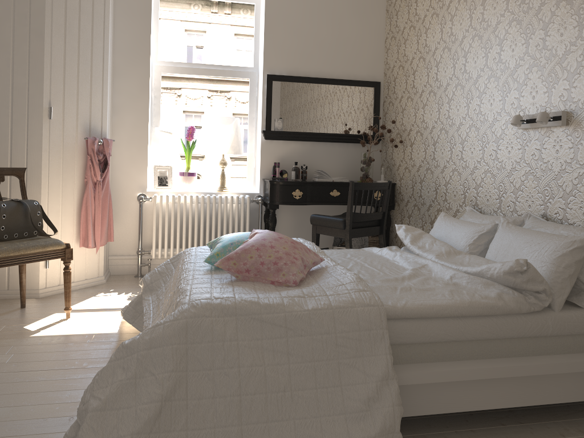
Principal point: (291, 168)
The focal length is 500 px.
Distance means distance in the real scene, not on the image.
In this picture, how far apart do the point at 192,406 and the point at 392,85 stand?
3478mm

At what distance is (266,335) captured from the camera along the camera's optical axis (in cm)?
165

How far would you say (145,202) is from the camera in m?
4.21

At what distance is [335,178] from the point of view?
429 centimetres

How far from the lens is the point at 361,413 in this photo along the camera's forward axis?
157cm

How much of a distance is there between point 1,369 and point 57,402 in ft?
1.60

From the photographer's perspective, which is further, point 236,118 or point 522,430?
point 236,118

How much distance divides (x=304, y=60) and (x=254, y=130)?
0.78 meters

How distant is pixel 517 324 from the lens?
190 centimetres

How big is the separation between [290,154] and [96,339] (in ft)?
7.51

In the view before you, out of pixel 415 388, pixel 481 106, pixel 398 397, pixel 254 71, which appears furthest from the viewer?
pixel 254 71

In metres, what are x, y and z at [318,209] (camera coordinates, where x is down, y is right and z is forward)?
(0.37, 0.24, 4.53)

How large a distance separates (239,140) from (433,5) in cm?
190

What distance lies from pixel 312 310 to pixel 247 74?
3.24 m

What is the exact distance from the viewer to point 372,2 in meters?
4.60

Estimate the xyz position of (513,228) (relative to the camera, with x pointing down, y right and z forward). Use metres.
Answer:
(0.28, 1.04, 2.37)

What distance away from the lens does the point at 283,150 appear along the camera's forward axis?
4.45 meters

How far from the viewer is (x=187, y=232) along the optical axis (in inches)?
169

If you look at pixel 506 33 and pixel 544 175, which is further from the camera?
pixel 506 33

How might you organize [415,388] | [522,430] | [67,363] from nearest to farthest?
[415,388] → [522,430] → [67,363]

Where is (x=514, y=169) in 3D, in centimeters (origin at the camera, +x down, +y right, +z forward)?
(0, 123, 279)

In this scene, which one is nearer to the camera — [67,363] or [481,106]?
[67,363]

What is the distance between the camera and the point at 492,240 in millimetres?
2464
